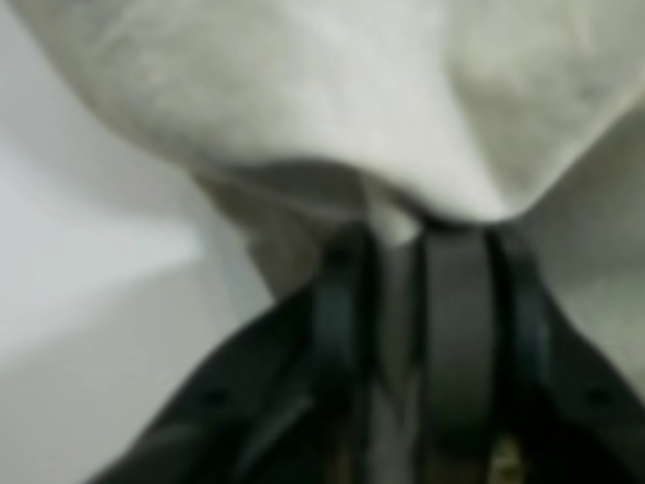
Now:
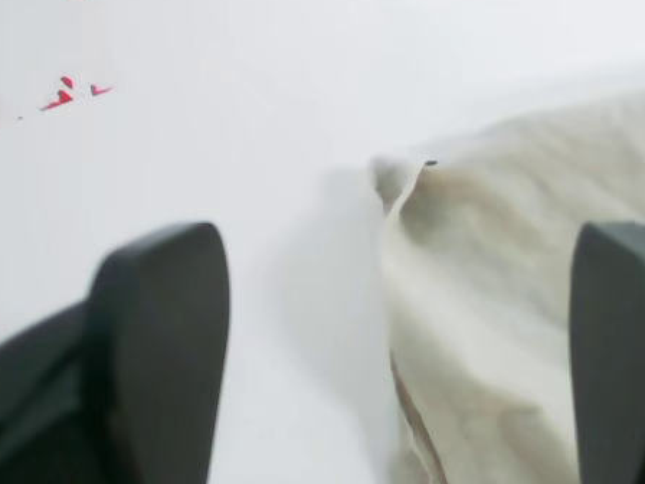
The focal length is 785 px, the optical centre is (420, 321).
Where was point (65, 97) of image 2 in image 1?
out of view
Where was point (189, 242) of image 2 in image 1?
on the gripper
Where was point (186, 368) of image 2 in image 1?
on the gripper
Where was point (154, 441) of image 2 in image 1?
on the gripper
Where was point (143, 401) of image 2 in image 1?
on the gripper
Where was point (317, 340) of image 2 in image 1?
out of view
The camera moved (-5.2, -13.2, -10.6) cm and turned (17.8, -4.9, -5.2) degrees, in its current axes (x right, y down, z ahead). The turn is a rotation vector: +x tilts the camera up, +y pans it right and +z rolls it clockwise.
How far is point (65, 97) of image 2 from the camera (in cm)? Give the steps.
Match in image 1: out of view, so can't triangulate
Depth by eye ≈ 24.7 cm
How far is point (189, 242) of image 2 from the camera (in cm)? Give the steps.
Match in image 1: it moves with the camera, so can't triangulate
Depth by eye ≈ 10.3 cm
